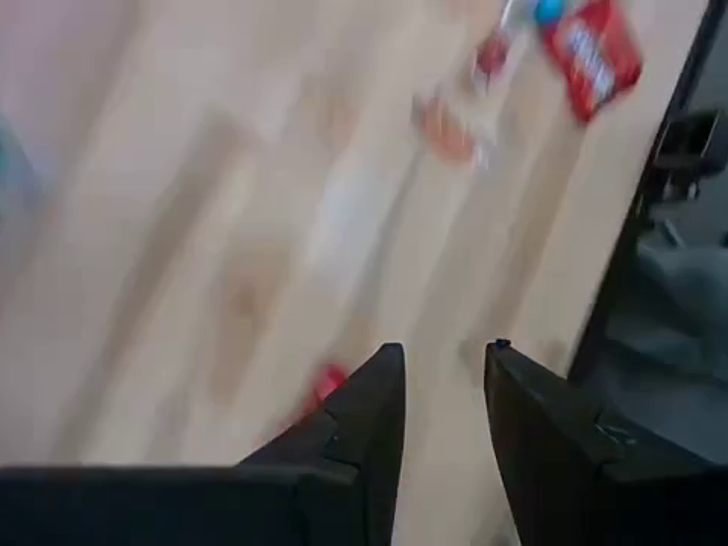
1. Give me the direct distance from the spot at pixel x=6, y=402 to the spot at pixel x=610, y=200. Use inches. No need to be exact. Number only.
17
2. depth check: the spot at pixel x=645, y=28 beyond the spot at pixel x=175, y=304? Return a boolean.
True
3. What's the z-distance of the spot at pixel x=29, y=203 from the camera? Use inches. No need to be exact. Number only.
11
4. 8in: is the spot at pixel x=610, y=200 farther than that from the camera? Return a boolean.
True
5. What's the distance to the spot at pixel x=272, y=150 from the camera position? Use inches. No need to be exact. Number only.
12
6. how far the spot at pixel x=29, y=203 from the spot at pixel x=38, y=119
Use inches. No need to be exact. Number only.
2
